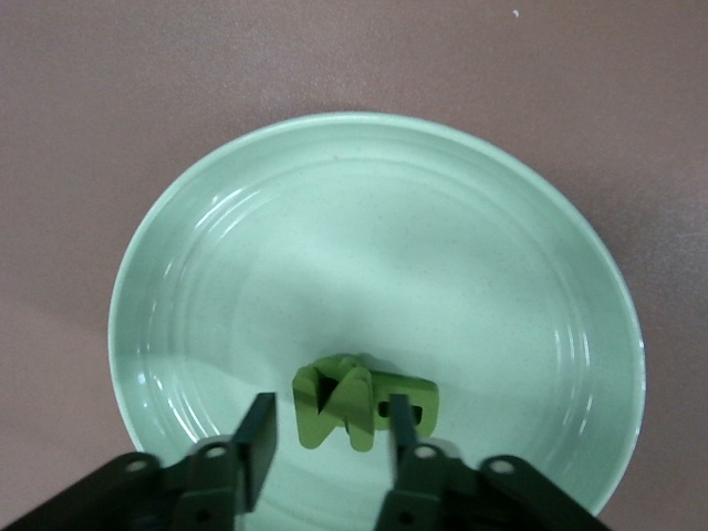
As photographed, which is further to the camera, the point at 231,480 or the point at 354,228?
the point at 354,228

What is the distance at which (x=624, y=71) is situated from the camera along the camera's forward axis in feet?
0.47

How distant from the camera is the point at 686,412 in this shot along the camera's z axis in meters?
0.17

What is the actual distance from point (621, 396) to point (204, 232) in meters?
0.16

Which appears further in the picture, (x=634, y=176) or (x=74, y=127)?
(x=74, y=127)

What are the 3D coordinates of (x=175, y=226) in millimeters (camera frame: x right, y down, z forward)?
(-69, -17, 161)

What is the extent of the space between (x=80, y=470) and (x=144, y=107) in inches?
7.54

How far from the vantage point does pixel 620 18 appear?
14.1 centimetres

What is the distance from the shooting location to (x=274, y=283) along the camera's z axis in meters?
0.18

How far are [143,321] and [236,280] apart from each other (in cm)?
4.1

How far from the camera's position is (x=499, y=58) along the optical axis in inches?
5.85

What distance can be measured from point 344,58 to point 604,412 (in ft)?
0.53

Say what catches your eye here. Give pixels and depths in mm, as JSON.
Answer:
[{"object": "green plate", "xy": [531, 288], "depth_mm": 160}]

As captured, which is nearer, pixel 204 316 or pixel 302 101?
pixel 302 101

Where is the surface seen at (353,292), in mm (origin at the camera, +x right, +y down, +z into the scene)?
(-2, 9, 174)

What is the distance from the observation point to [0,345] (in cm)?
21.4

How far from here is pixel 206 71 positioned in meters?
0.17

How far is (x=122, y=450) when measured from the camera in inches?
8.62
